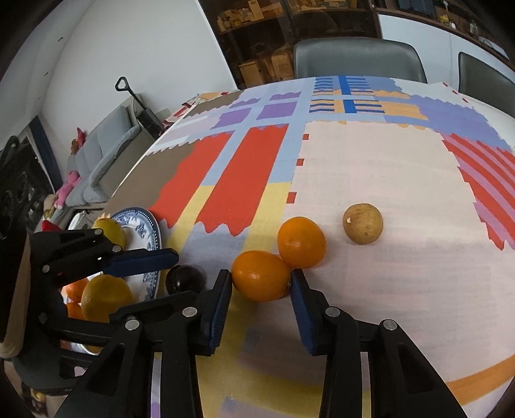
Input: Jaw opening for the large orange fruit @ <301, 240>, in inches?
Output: 1.2 in
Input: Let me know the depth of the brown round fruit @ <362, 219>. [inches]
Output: 4.5 in
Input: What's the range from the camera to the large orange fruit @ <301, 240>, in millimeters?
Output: 116 mm
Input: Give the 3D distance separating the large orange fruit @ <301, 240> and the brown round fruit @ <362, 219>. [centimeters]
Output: 4.2 cm
